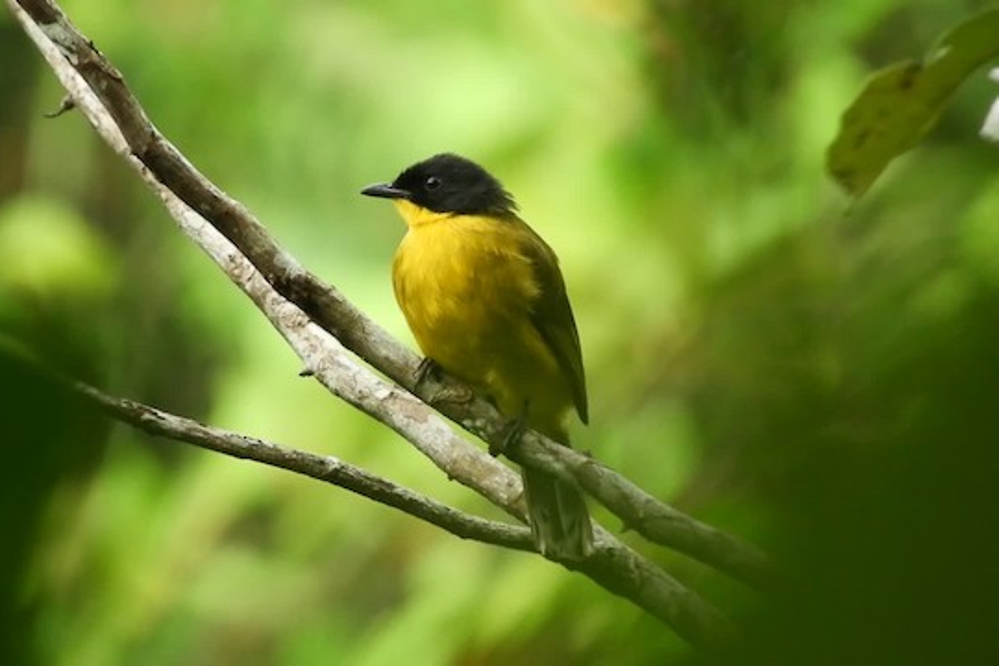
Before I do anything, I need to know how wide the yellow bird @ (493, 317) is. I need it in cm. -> 5.4 centimeters
